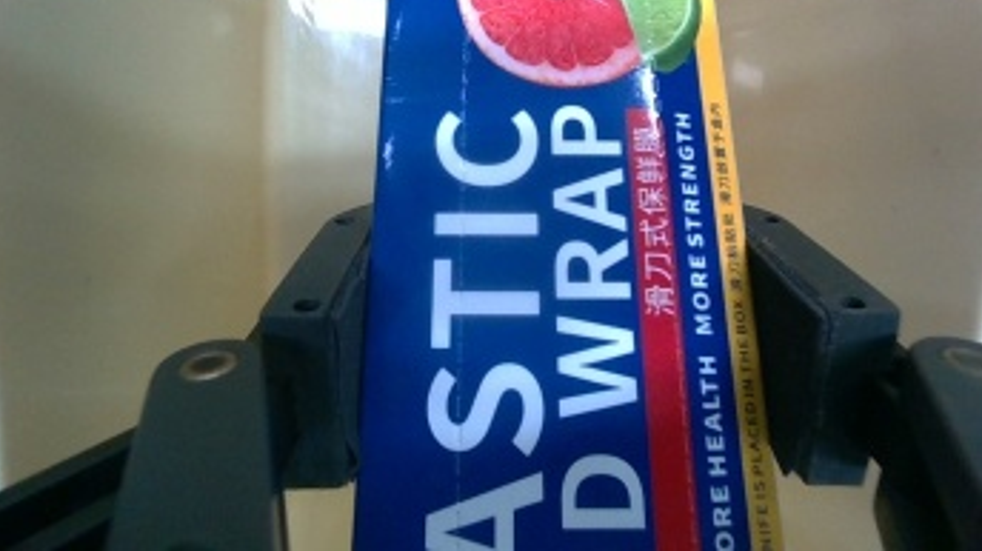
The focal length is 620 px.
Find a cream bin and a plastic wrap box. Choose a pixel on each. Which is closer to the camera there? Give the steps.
Cream bin: at (129, 135), depth ≈ 12.0 cm
Plastic wrap box: at (543, 238), depth ≈ 8.3 cm
Depths: 8.3 < 12.0
Closer to the camera: plastic wrap box
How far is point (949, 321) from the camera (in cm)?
11.1
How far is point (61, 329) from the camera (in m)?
0.097
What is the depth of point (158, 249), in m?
0.135
